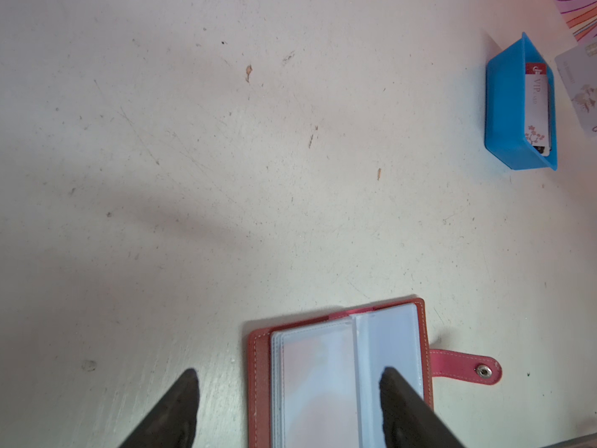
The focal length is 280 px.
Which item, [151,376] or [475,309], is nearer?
[151,376]

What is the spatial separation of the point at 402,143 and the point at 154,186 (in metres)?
0.203

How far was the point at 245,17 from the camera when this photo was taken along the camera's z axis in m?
0.176

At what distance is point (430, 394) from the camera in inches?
8.93

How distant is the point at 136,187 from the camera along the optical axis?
134 mm

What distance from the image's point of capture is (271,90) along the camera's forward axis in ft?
0.595

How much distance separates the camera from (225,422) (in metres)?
0.148

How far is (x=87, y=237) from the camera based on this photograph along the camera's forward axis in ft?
0.401

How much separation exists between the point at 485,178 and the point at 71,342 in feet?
1.260

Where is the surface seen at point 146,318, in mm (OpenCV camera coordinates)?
(-72, 42, 132)

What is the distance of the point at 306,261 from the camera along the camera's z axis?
18.3cm

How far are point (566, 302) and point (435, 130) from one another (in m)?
0.361

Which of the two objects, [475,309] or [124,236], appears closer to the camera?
[124,236]

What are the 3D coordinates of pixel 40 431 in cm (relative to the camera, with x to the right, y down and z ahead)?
(-10.2, 7.7, 10.8)

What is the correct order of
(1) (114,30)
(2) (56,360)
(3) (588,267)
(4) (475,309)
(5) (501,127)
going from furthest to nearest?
(3) (588,267) > (5) (501,127) > (4) (475,309) > (1) (114,30) > (2) (56,360)

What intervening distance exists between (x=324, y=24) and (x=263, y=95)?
0.277 feet

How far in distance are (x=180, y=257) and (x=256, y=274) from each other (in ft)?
0.142

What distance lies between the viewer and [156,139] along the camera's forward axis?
0.141 meters

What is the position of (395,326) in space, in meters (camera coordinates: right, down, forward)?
(0.075, 0.075, 0.222)

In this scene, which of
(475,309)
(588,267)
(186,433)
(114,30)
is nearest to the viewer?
(186,433)

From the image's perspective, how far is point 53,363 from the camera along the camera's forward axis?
4.42 inches

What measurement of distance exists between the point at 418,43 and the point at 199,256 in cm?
28.1
